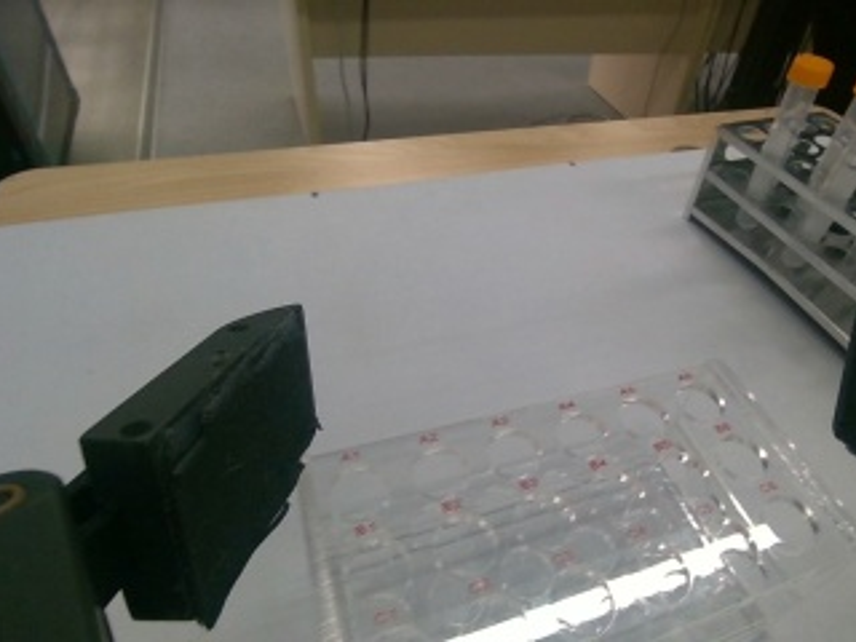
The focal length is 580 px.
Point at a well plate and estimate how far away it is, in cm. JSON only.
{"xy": [576, 512], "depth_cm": 17.1}
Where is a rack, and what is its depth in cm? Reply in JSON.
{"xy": [806, 226], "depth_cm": 34.2}
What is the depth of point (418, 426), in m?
0.268
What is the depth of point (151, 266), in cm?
32.3
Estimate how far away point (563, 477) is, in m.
0.179
